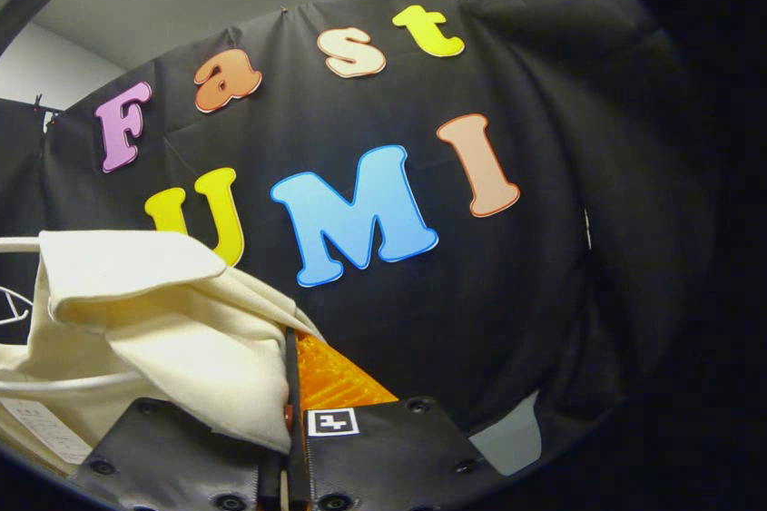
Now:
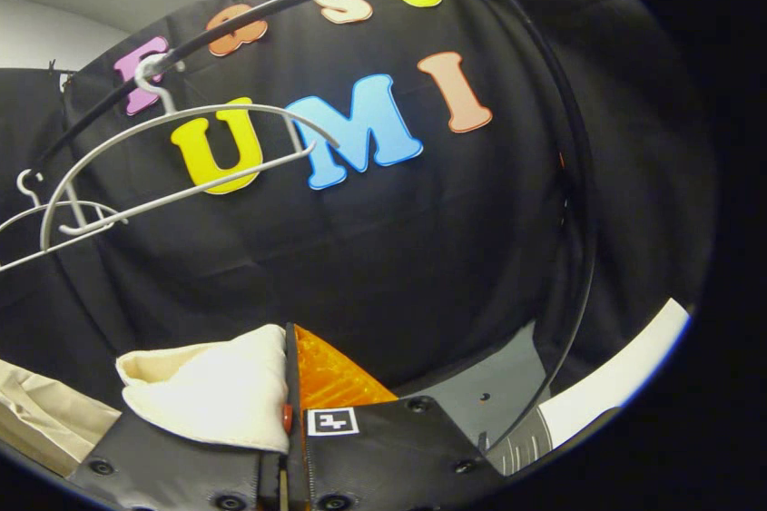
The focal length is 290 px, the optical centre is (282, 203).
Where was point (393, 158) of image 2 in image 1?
[401, 253]
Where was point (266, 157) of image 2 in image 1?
[248, 244]
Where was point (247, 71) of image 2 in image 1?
[235, 134]
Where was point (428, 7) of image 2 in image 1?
[449, 57]
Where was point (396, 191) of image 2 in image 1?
[401, 290]
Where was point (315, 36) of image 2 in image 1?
[317, 93]
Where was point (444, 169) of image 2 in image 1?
[460, 263]
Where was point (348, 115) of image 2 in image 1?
[350, 198]
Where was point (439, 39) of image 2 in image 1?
[462, 98]
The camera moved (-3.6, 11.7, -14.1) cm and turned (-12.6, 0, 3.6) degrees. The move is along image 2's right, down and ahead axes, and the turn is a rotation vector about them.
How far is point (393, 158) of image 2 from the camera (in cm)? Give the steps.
Same point in image 1: (401, 253)
Lens distortion: too large to triangulate
Depth by eye: about 79.7 cm
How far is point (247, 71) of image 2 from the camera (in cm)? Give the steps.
Same point in image 1: (235, 134)
Lens distortion: too large to triangulate
Depth by eye: about 83.9 cm
